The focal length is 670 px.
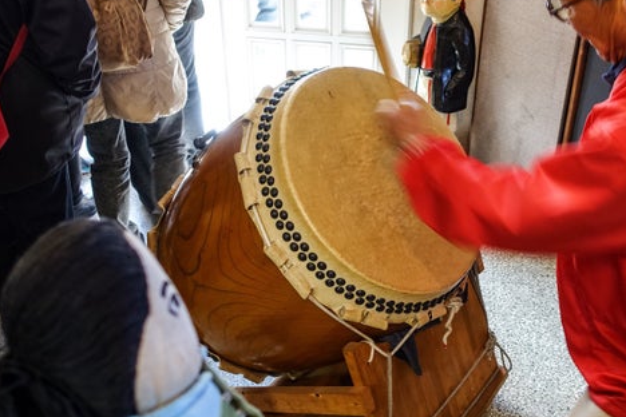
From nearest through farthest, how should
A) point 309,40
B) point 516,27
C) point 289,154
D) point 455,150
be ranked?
1. point 455,150
2. point 289,154
3. point 516,27
4. point 309,40

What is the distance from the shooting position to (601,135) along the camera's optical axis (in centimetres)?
79

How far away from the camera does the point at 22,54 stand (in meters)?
1.46

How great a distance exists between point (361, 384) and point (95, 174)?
1.21 m

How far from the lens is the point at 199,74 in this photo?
3317 millimetres

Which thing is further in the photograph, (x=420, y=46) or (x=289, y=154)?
(x=420, y=46)

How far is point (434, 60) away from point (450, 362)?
48.1 inches

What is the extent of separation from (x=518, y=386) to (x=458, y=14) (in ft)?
4.30

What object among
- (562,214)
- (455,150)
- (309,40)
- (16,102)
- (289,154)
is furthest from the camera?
(309,40)

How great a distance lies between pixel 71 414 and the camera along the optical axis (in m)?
0.63

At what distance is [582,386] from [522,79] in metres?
1.13

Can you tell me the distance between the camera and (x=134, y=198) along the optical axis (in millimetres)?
2700

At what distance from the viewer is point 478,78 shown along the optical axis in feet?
8.76

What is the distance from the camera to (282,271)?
3.91ft

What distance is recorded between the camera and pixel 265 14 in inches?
117

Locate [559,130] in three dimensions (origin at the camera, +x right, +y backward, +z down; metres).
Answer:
(0.85, -2.22, -0.27)

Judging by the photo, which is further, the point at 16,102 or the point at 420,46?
the point at 420,46

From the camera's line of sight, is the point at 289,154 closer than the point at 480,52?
Yes

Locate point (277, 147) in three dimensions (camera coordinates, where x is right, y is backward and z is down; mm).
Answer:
(-61, -1188, -108)

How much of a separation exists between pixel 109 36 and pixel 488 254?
4.87 feet

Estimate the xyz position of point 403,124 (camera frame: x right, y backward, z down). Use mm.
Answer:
(155, -1128, -143)

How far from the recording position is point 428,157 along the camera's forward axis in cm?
92

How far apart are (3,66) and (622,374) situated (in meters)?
1.33
